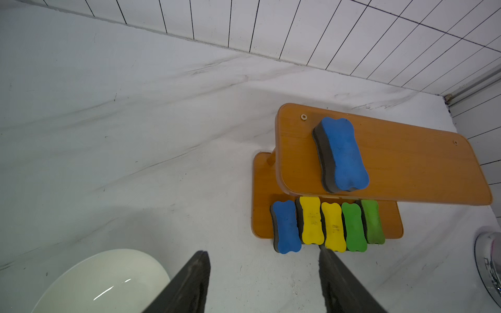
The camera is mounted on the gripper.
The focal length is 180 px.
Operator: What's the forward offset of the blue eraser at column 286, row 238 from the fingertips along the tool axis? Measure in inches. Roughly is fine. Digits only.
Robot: 5
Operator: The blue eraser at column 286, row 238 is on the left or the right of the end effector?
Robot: right
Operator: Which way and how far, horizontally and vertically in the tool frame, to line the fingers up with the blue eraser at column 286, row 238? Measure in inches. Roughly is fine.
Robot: right by 2, down by 5
